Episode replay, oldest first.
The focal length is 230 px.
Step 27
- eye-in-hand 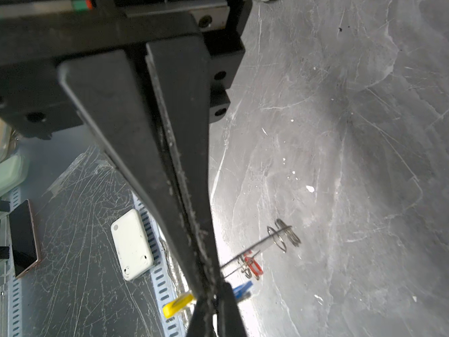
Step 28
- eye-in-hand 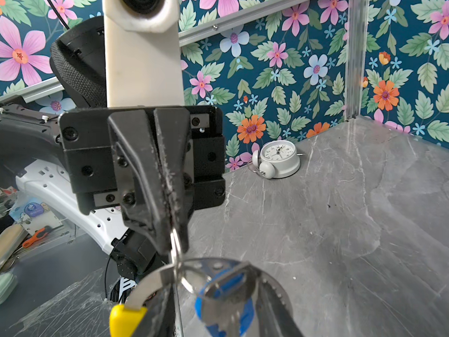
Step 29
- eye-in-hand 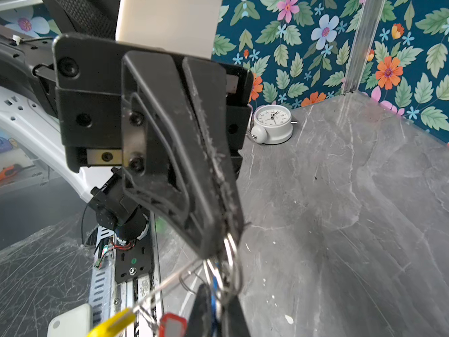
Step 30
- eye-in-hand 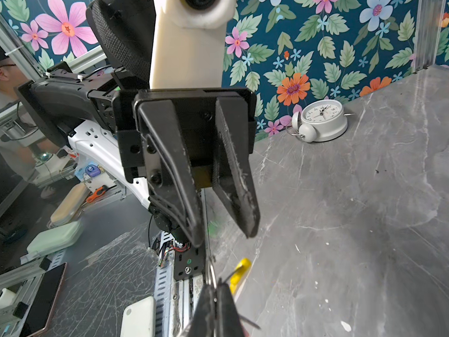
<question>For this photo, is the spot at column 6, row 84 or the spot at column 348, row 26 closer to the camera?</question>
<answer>The spot at column 348, row 26.</answer>
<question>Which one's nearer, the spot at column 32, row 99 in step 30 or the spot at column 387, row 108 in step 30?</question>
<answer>The spot at column 32, row 99 in step 30.</answer>
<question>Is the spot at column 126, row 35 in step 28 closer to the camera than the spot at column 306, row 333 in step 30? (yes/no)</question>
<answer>Yes.</answer>
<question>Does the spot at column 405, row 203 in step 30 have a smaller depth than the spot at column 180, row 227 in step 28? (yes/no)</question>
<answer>No.</answer>
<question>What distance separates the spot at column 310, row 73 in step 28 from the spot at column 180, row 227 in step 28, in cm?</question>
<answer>79.6 cm.</answer>
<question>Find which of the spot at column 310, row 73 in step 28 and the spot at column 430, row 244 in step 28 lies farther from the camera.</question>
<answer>The spot at column 310, row 73 in step 28.</answer>
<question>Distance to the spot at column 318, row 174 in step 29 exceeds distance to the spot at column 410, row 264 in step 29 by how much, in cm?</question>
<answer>15.1 cm.</answer>
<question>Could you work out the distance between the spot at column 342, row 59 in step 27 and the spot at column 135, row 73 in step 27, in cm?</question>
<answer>44.8 cm.</answer>
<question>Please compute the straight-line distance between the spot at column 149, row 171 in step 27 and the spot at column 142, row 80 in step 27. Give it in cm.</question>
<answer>2.8 cm.</answer>
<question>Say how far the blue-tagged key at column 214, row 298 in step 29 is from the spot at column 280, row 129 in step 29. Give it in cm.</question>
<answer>57.7 cm.</answer>
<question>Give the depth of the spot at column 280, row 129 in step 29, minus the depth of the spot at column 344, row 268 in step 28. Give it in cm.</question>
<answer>19.2 cm.</answer>
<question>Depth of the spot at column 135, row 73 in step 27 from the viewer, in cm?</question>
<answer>6.7 cm.</answer>
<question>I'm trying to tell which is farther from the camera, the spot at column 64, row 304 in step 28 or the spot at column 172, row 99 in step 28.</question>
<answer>The spot at column 64, row 304 in step 28.</answer>
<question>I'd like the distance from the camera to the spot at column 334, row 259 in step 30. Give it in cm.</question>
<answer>38.9 cm.</answer>
